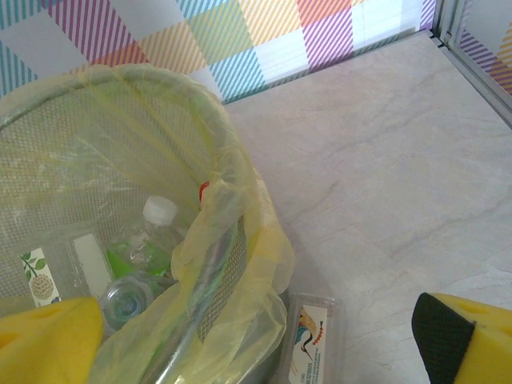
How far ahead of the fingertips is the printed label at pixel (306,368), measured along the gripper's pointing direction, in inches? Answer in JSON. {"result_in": 4.9}
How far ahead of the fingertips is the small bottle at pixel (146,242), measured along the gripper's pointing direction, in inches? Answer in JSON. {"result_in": 8.2}
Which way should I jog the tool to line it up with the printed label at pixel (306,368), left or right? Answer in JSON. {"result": "right"}
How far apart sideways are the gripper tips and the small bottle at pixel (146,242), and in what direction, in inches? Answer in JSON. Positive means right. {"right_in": -4.5}
